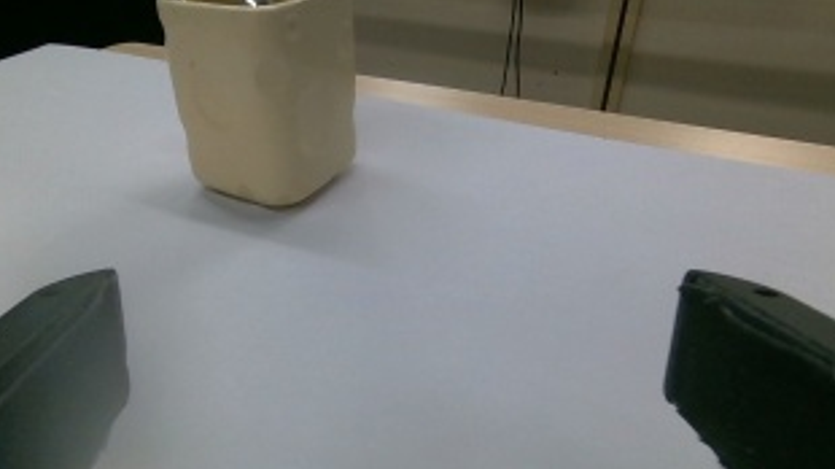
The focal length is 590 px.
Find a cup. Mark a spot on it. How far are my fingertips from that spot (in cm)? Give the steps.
Where the fingertips would meet: at (390, 286), depth ≈ 11.2 cm
Cup: at (270, 84), depth ≈ 28.1 cm
Ahead = object depth - fingertip depth = 28.1 - 11.2 = 16.9 cm
Right of the fingertips ≈ -4.4 cm
Down from the fingertips ≈ -8.7 cm
Straight-line distance = √(ahead² + right² + down²) = √(16.9² + (-4.4)² + (-8.7)²) = 19.5 cm
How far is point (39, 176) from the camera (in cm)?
38.0
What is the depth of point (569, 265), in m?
0.274
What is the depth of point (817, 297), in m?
0.247
